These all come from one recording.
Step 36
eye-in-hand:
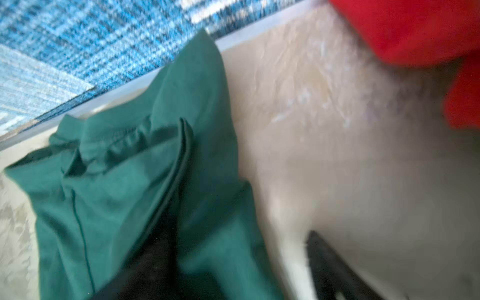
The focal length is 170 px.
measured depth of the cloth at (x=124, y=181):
4 inches
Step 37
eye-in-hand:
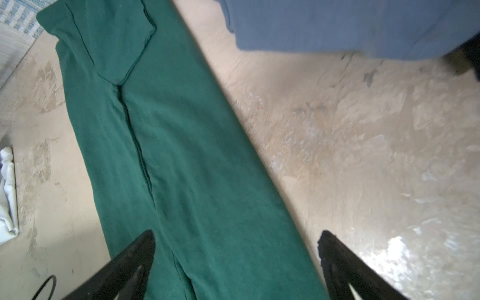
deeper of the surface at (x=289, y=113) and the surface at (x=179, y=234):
The surface at (x=179, y=234)
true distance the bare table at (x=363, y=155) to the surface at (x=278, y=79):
4 inches
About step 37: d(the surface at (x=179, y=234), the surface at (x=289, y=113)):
7 inches
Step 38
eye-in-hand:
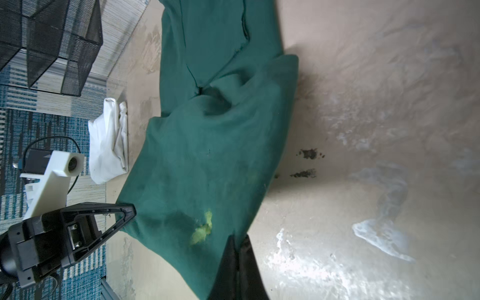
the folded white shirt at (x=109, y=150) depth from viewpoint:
18 inches
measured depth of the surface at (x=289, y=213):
6 inches
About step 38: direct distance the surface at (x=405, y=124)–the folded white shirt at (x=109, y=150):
23 inches
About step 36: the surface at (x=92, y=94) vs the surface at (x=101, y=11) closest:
The surface at (x=101, y=11)
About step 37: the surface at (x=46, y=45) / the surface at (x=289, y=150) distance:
21 inches
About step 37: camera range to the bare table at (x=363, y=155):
5 inches
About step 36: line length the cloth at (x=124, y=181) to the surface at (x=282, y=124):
4 inches
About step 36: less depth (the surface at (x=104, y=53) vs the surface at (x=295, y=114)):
The surface at (x=295, y=114)
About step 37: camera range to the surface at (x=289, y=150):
6 inches
